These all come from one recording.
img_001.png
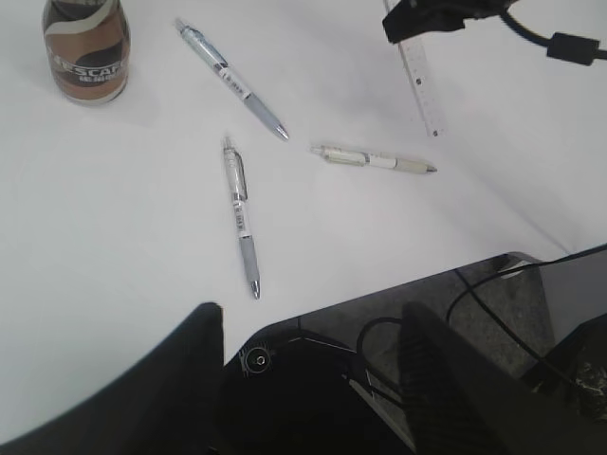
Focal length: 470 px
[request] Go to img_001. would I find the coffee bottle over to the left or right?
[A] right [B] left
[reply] B
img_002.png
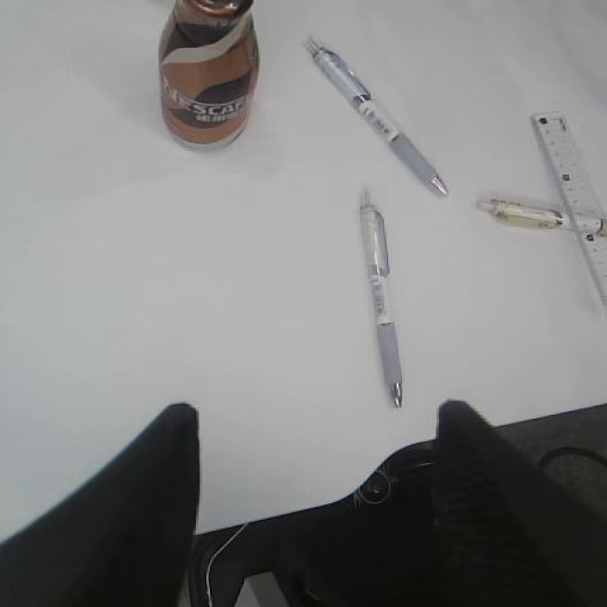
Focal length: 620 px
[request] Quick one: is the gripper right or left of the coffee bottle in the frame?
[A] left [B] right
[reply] B
